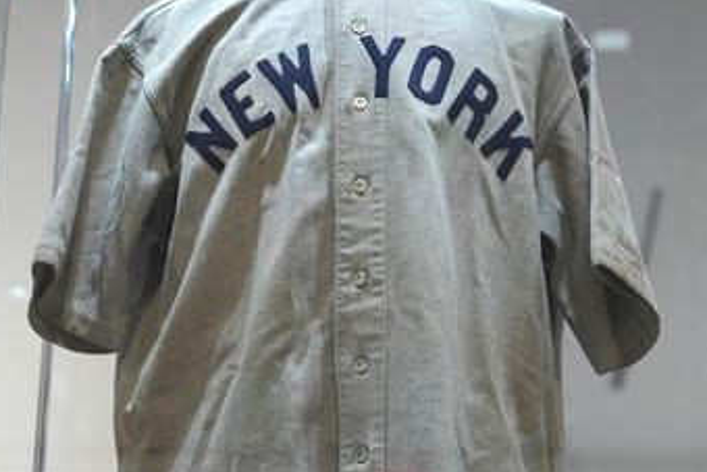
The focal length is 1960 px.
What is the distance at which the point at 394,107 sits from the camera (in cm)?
213

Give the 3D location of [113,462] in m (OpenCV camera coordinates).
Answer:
(-0.29, 0.28, 2.39)

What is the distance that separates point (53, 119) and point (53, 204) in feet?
1.35

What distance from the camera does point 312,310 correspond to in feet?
6.73

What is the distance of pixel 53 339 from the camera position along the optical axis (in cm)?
220

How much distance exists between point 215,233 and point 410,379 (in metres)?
0.27

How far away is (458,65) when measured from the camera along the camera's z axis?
2.18 meters

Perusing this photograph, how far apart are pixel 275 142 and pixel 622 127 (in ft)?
1.81

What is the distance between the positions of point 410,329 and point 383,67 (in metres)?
0.31

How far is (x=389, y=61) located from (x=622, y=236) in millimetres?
323

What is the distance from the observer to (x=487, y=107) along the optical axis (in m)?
2.17

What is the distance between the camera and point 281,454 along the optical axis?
6.54 feet

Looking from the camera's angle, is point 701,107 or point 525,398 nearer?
point 525,398

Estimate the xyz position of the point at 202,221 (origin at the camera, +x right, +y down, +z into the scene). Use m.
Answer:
(-0.16, -0.02, 2.13)

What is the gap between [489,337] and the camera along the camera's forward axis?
2093mm

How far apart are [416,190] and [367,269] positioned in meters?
0.11

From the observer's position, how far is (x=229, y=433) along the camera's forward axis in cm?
202

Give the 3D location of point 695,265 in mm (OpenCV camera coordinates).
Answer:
(428, 36, 2450)

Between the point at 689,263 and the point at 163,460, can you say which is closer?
the point at 163,460

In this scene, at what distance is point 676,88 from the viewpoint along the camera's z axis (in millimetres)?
2521
